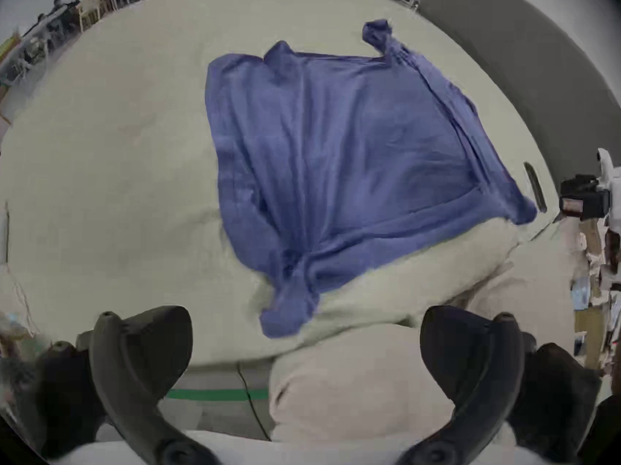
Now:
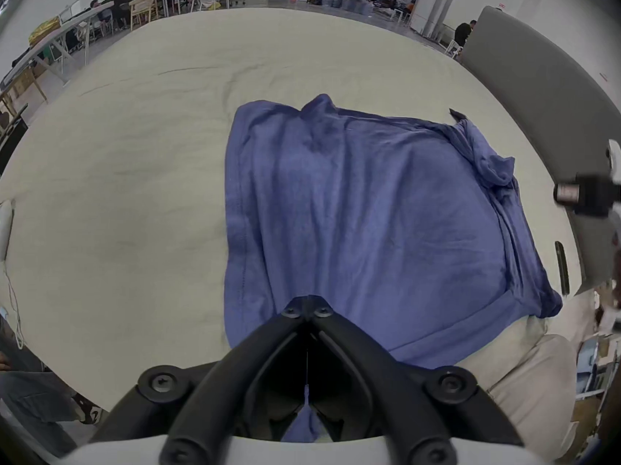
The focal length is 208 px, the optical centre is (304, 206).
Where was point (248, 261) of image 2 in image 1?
[236, 165]
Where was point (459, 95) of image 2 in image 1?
[414, 38]
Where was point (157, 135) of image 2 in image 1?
[141, 96]
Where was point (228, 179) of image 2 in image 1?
[211, 113]
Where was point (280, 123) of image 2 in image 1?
[247, 68]
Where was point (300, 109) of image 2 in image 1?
[262, 56]
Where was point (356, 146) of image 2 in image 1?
[315, 78]
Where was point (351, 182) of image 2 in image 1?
[313, 102]
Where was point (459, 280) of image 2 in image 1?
[422, 173]
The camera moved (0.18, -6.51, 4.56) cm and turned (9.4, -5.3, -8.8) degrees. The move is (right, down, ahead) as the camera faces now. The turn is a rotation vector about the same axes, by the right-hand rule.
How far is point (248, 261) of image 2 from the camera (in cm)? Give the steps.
In image 1: (236, 165)
Lens distortion: small
With the camera's turn undone = (236, 165) rotated by (-9.4, 5.3, 8.8) degrees = (262, 192)
Disparity in y = 192 - 261 = -69 px
Pixels from centre = 192 - 206 = -14 px
Depth = (focal length * move down - pixels from centre * move ahead) / disparity = (208 * (-6.51) - (-14) * 4.56) / (-69) = (-1354.08 - (-63.84)) / (-69) = -1290.24 / (-69) = 18.7 cm
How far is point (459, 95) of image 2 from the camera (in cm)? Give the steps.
In image 1: (414, 38)
Lens distortion: too large to triangulate
Depth: about 48.7 cm
